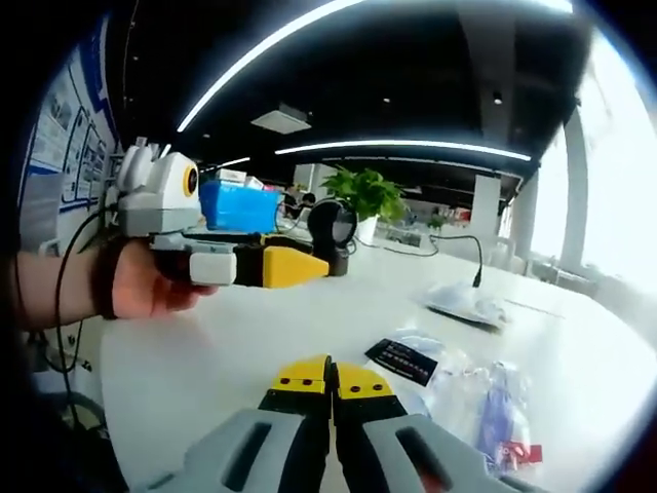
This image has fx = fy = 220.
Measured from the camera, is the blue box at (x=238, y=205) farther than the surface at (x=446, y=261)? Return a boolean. false
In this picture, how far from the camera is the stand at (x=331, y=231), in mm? about 368mm
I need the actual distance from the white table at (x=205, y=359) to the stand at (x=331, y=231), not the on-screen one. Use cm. about 28.2cm
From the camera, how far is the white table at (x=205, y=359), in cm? about 12.6cm
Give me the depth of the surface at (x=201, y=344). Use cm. about 14.1cm
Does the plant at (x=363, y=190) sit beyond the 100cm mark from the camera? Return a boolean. false
